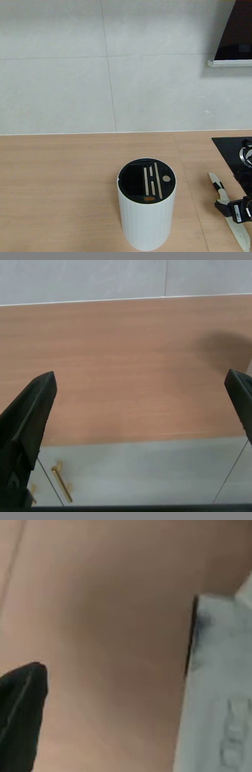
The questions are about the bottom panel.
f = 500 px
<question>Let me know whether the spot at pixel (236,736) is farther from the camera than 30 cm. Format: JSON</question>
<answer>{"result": false}</answer>
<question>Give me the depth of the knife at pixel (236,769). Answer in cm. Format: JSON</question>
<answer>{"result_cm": 17.4}</answer>
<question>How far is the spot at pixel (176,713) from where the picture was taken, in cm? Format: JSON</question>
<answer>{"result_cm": 19.6}</answer>
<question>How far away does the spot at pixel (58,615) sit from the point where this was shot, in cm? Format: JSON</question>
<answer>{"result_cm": 21.3}</answer>
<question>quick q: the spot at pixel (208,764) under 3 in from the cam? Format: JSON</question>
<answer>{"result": false}</answer>
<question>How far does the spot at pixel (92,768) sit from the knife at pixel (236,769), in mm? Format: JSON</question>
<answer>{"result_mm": 56}</answer>
